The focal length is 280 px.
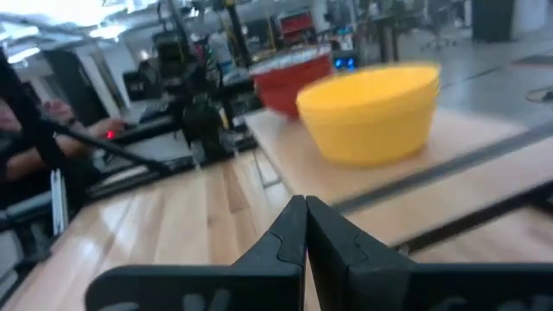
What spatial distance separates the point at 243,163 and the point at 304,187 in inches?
19.36

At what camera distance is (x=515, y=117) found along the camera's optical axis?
7.824 feet

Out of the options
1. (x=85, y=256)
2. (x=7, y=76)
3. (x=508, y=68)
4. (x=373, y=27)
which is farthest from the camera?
(x=373, y=27)

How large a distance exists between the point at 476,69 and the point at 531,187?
183.50 inches

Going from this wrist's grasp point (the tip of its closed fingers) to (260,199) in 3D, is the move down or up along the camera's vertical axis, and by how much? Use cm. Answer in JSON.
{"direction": "down", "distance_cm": 6.2}

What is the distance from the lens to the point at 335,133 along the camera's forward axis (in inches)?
8.55

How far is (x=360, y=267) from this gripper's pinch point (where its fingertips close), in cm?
5.3

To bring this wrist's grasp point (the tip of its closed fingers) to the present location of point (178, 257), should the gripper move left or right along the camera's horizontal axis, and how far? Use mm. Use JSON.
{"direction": "left", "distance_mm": 162}

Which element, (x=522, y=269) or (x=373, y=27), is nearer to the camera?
(x=522, y=269)

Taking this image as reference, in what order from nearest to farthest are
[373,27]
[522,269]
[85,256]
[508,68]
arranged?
[522,269] → [85,256] → [508,68] → [373,27]

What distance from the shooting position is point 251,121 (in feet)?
1.53

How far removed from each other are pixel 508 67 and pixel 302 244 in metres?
4.75

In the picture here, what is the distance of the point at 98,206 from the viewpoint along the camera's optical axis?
68.4cm

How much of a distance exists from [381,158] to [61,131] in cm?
73.1

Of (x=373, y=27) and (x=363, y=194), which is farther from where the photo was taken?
(x=373, y=27)

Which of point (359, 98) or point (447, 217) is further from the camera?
point (359, 98)

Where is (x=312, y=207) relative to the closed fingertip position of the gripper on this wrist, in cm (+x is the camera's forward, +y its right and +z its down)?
(-1.6, 0.1, -0.2)

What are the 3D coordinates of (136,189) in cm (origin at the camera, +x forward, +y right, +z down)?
(72.8, -36.7, 8.5)

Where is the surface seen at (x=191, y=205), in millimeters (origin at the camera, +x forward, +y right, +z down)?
(571, -176, 98)

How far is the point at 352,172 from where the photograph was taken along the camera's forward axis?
0.23 metres

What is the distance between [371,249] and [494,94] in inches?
147.37

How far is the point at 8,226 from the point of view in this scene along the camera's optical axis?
687 mm

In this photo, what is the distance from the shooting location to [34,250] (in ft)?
1.80

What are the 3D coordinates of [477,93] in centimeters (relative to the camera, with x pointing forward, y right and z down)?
(309.7, 222.8, -70.7)

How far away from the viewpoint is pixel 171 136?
48.35 inches

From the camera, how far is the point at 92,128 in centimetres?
115.2

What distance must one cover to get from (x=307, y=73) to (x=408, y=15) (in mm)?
4983
